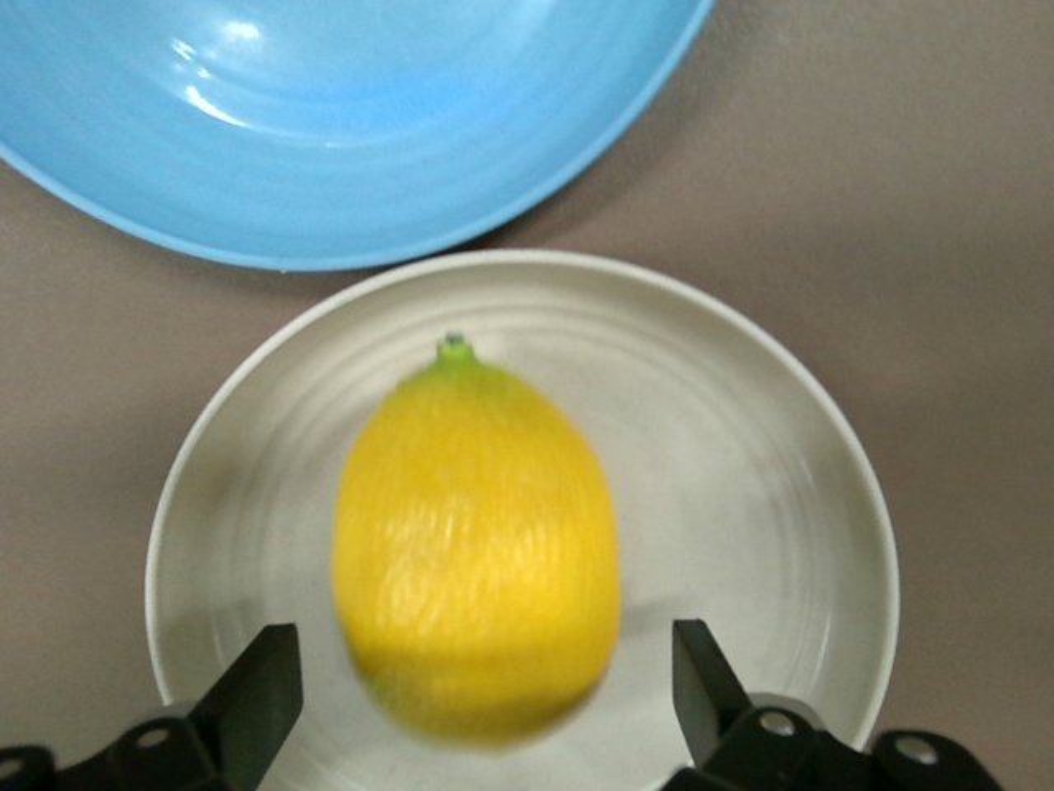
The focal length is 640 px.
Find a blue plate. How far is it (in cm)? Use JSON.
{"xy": [364, 116], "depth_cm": 14.8}
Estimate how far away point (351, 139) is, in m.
0.15
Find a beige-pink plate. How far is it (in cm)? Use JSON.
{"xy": [741, 496], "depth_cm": 17.0}
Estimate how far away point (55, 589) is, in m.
0.19
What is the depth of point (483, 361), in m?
0.16
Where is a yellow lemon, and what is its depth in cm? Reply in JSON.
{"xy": [480, 552], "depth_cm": 14.1}
